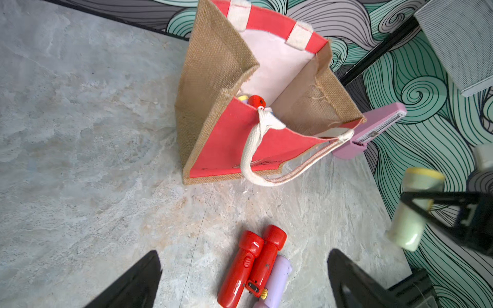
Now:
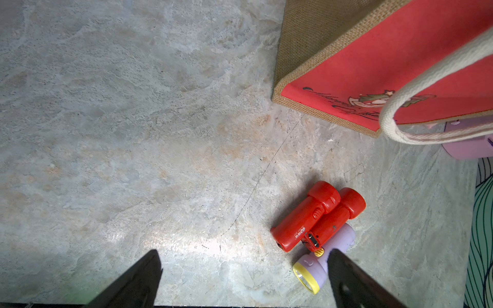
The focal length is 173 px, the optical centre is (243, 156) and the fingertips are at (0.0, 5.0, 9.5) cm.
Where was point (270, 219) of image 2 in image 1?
[214, 286]
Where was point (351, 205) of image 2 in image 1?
[275, 239]
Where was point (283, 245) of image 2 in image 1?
[226, 306]
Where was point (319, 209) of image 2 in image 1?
[247, 257]
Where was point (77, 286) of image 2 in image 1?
out of view
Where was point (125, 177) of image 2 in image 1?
out of view
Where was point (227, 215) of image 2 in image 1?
[170, 305]
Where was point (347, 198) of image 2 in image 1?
[270, 235]
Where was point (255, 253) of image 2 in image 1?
out of view
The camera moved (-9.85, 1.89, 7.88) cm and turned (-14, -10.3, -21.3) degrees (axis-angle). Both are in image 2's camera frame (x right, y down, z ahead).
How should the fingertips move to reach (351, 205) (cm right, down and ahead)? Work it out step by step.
Same point in image 1: (275, 239)
Lens distortion: small
With the camera's turn undone = (275, 239) rotated by (14, 10.3, 21.3) degrees = (280, 205)
Shift in x = 280 - 351 = -71 px
Pixels from centre = 280 - 243 = 37 px
Depth = (focal length * move right - pixels from centre * move ahead) / shift = (173 * (-9.85) - 37 * 7.88) / (-71) = (-1704.05 - 291.56) / (-71) = -1995.61 / (-71) = 28.1 cm
Right of the camera ≈ 17.7 cm
Down from the camera ≈ 7.3 cm
Offset = (right, down, depth) - fingertips = (17.7, 7.3, 28.1) - (0.0, 5.0, 9.5) = (17.7, 2.3, 18.6) cm
Between the fingers? no
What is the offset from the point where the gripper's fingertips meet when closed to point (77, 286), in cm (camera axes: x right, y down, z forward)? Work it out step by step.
Same point in image 1: out of view, so can't triangulate
Depth by eye ≈ 20.3 cm
Right of the camera ≈ -19.6 cm
Down from the camera ≈ 14.3 cm
Offset = (right, down, depth) - fingertips = (-19.6, 14.3, 20.3) - (0.0, 5.0, 9.5) = (-19.6, 9.3, 10.8) cm
Between the fingers? no
